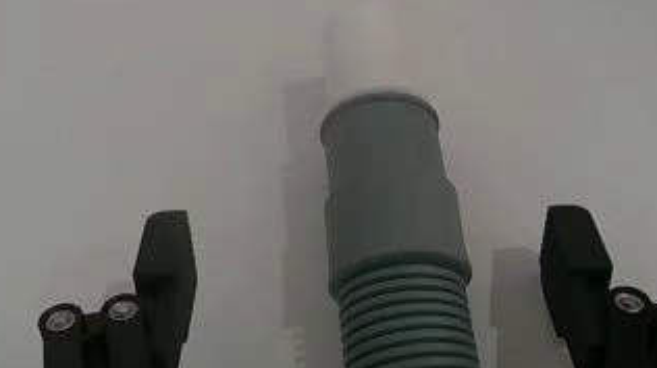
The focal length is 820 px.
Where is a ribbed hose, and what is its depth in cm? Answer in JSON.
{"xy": [410, 352], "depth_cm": 15.1}
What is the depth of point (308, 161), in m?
0.22
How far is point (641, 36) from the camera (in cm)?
21.5
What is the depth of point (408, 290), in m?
0.16
